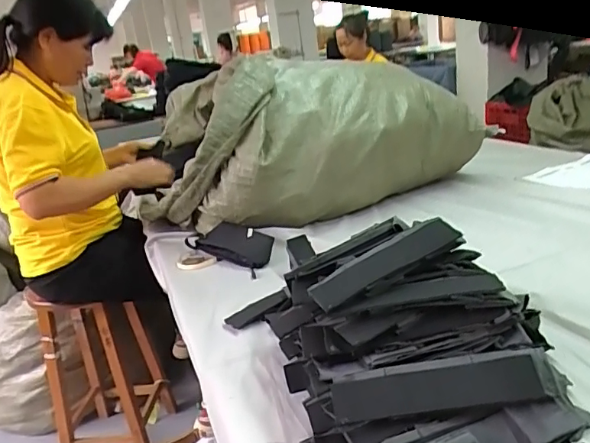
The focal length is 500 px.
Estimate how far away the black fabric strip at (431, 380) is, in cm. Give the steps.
Edge pixels: (331, 399), (553, 371)
Physical size ≈ 20.9 cm
Apparent size = √((553 - 331)² + (399 - 371)²) = 224 px
Distance = focal length × physical size / apparent size = 500 × 20.9 / 224 = 46.7 cm
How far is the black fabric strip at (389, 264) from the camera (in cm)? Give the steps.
Edge pixels: (311, 298), (452, 227)
Physical size ≈ 18.0 cm
Apparent size = √((452 - 311)² + (298 - 227)²) = 158 px
Distance = focal length × physical size / apparent size = 500 × 18.0 / 158 = 57.0 cm
